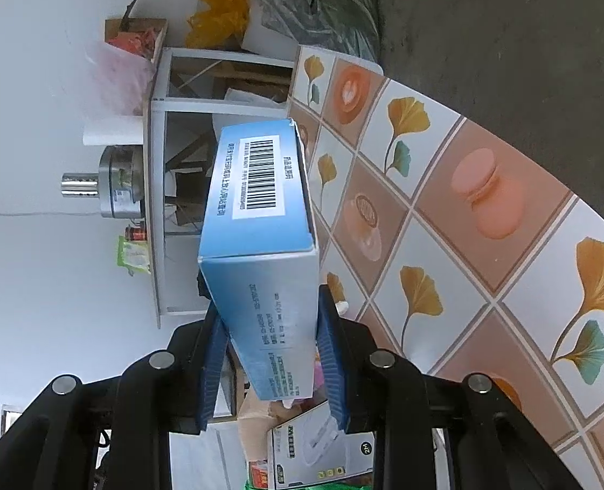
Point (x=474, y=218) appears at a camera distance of 18.8 centimetres.
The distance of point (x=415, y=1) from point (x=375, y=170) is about 86.6 centimetres.
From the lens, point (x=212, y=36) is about 135.6 centimetres away.
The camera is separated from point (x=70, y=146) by 190.9 centimetres.
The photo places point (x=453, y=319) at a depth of 20.1 centimetres.
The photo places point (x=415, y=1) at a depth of 76.0 centimetres.
